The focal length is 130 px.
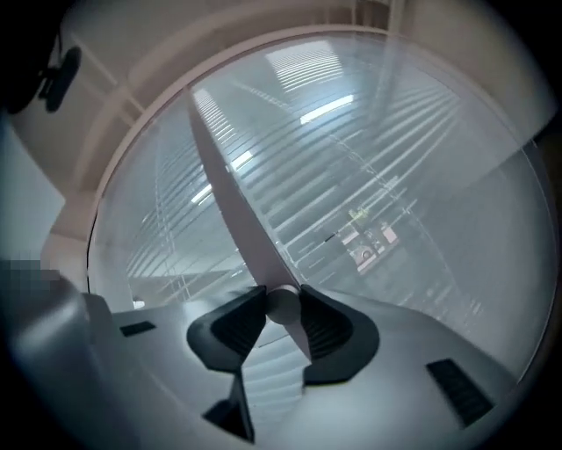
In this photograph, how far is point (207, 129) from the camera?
204 mm

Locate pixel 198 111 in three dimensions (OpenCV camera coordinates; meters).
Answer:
(-0.228, -0.305, 0.260)

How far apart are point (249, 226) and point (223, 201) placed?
5.0cm

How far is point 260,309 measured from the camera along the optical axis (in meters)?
0.09

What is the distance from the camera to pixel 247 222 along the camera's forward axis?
4.96 inches

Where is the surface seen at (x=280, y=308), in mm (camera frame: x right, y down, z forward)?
(-1, 70, 98)

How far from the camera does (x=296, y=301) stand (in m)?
0.10

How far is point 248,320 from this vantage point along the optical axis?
0.266 ft

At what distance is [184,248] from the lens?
191 millimetres

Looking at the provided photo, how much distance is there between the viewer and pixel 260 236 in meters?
0.12

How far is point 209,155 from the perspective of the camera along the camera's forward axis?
0.573 feet

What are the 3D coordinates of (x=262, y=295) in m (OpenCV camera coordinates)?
(-0.015, 0.055, 0.092)

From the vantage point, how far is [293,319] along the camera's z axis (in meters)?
0.10
